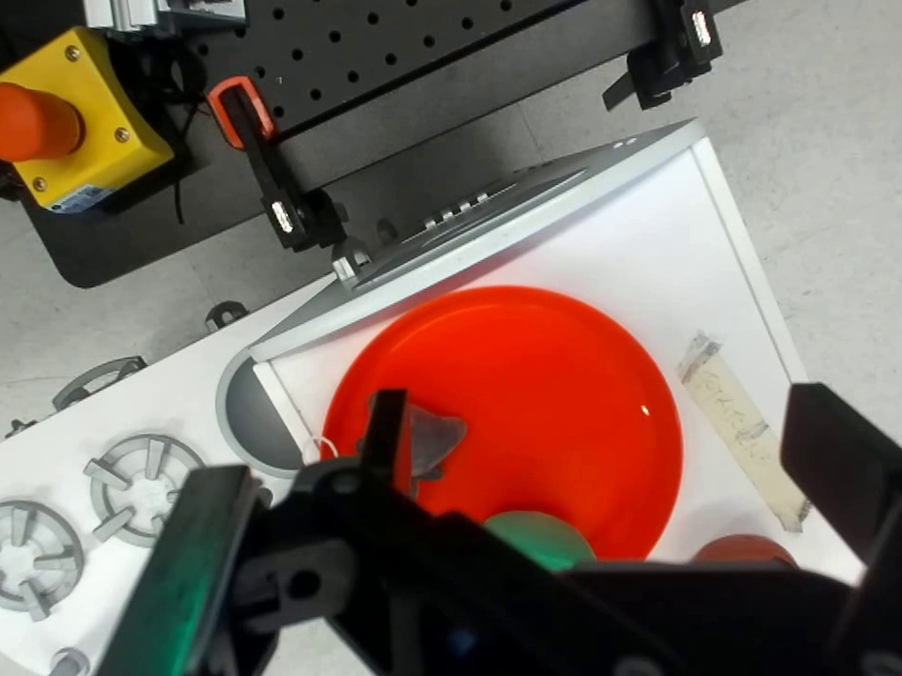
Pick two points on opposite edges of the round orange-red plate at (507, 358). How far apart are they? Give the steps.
True size ≈ 17.2 cm
Edge pixels: (353, 364), (681, 454)
Apparent size = √((681 - 353)² + (454 - 364)²) = 340 px
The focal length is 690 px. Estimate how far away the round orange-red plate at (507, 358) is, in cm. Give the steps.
Distance = focal length × true size / apparent size = 690 × 17.2 / 340 = 34.9 cm
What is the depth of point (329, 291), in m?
0.488
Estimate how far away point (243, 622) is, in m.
0.101
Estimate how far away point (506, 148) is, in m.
1.103
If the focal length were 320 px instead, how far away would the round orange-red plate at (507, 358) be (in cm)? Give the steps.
Distance = focal length × true size / apparent size = 320 × 17.2 / 340 = 16.2 cm
